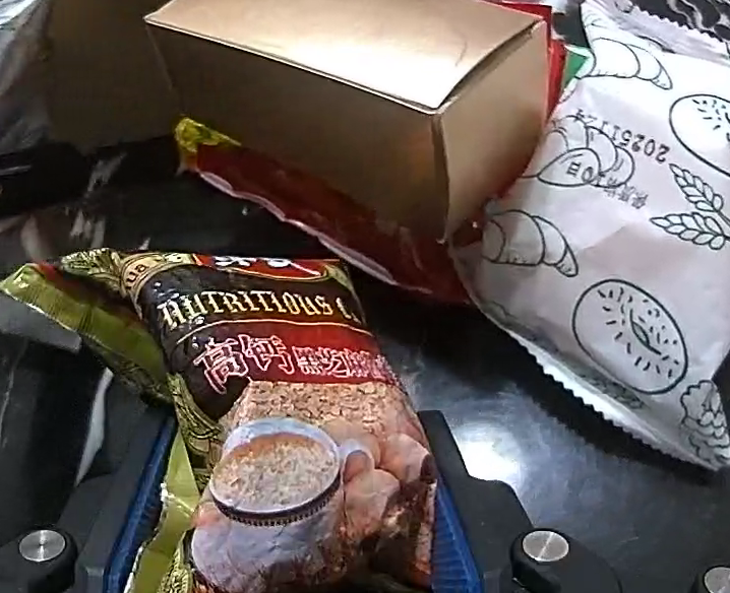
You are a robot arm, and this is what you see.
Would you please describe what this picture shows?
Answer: A gripper is around a colorful food packet labeled "Nutritious", with a plain gold-brown box, a red package and a white bag printed with bread drawings lying nearby on a dark, shiny surface.
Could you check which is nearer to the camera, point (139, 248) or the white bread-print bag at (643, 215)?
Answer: the white bread-print bag at (643, 215)
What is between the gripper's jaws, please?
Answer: A packaged food bag
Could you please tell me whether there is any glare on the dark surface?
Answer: Yes, a bright reflection
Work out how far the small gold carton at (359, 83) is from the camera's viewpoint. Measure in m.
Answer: approximately 0.119 m
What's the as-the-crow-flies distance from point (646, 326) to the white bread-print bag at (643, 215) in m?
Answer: approximately 0.023 m
